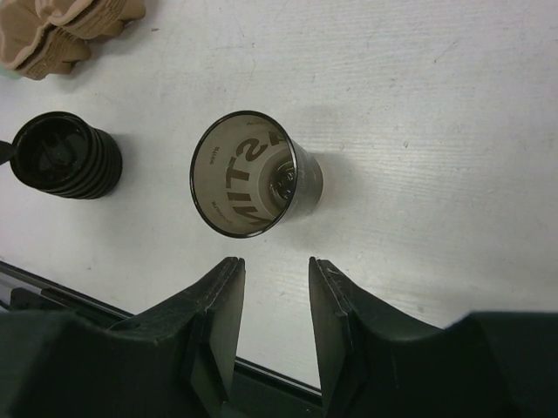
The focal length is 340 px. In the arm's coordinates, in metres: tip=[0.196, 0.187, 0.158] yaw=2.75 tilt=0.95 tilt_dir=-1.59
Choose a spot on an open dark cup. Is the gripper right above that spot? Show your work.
Open dark cup: at (253, 174)
Where the gripper would land: (357, 229)
Gap right in the image ≈ -0.092 m
Gap up in the image ≈ 0.049 m
Image right, in the arm's axes = (cos(yaw), sin(yaw)) = (cos(2.75), sin(2.75)) = (-0.924, 0.382)
Image up, in the arm's axes = (-sin(yaw), cos(yaw)) = (-0.382, -0.924)
Move = gap right × image right + gap up × image up = -0.092 × (-0.924, 0.382) + 0.049 × (-0.382, -0.924) = (0.066, -0.080) m
New position = tip + move = (0.196, 0.187) + (0.066, -0.080) = (0.262, 0.107) m
Length of the move = √(0.066² + (-0.080)²) = 0.104 m
Lined up (within 0.02 m)? 0.104 ≥ 0.02, so no
